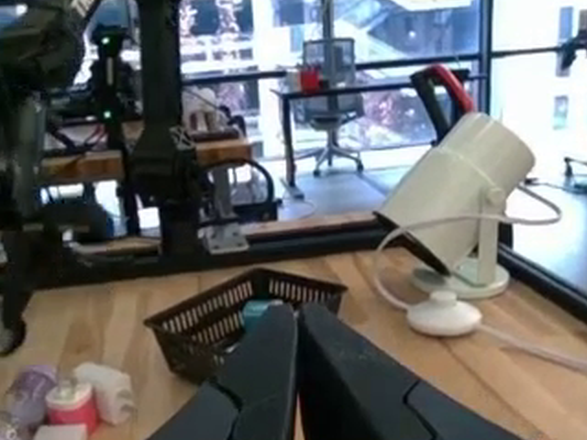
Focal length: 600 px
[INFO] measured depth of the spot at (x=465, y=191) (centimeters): 61
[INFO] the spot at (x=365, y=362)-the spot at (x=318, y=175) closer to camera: spot at (x=365, y=362)
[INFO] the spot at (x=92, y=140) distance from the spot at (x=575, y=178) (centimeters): 319
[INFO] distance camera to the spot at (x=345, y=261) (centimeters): 76
